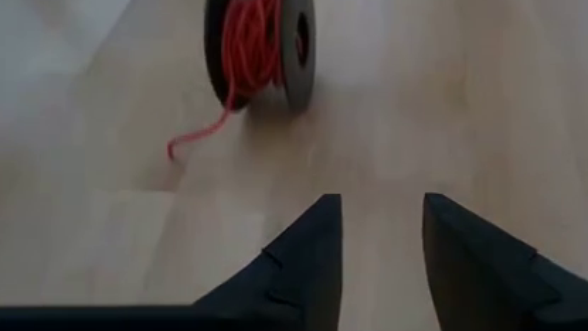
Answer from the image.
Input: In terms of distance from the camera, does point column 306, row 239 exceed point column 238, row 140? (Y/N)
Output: N.
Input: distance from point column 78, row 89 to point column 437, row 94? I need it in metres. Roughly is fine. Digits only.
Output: 0.20
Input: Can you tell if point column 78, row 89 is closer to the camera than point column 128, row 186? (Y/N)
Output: N.
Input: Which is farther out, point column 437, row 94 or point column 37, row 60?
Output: point column 37, row 60
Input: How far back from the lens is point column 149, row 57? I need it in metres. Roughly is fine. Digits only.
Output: 0.27
